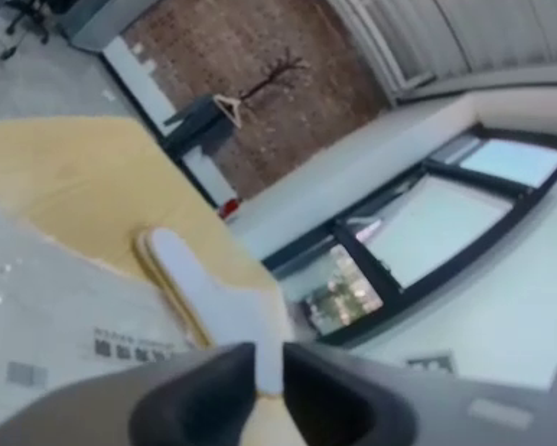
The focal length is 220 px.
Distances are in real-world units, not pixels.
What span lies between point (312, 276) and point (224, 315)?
4.518ft

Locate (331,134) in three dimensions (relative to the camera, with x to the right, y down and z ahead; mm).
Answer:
(614, -1025, 2413)

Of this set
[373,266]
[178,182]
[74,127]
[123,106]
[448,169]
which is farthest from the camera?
[123,106]

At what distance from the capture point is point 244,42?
197.1 cm

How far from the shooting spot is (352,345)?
2.347 ft

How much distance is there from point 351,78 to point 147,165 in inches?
103.75

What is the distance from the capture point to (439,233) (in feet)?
3.501

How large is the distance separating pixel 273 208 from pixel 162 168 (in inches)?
49.33

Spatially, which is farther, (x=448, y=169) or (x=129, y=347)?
(x=448, y=169)

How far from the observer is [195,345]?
20.7 cm

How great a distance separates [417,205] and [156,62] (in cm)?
290.0

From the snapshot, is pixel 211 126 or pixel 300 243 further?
pixel 211 126

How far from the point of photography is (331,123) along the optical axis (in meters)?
2.366

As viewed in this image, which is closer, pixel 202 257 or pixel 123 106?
pixel 202 257

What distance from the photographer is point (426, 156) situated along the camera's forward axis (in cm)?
146.3

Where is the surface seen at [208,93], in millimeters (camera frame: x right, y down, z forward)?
(-748, -1438, 2125)

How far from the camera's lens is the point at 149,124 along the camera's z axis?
2.144 m

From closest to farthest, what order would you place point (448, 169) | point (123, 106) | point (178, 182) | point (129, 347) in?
point (129, 347), point (178, 182), point (448, 169), point (123, 106)

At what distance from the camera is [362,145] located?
5.679ft

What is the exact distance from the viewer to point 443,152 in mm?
1429

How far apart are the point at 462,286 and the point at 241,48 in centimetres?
273.1

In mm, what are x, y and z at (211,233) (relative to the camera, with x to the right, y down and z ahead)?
(-146, 21, 456)

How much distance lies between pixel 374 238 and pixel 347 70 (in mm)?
2015
